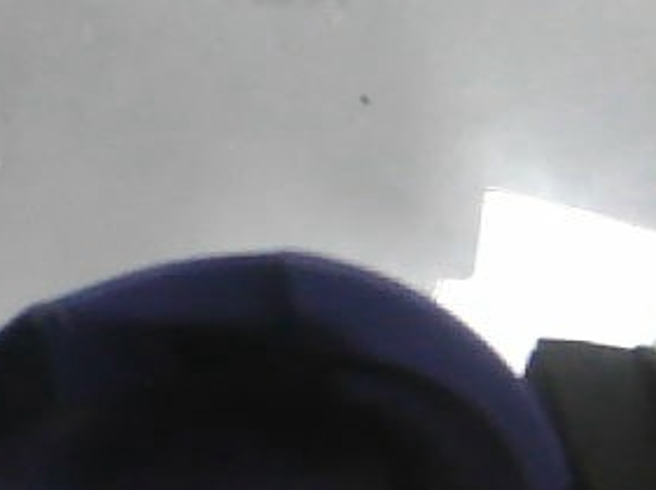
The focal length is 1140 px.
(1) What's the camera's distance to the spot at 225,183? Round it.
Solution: It's about 0.15 m away.
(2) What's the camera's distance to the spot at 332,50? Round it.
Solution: It's about 0.15 m away.
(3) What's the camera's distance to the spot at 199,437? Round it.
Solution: It's about 0.10 m away.
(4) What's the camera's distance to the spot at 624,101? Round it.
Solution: It's about 0.16 m away.
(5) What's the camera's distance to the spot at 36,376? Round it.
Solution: It's about 0.09 m away.
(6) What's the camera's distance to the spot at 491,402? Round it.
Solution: It's about 0.10 m away.
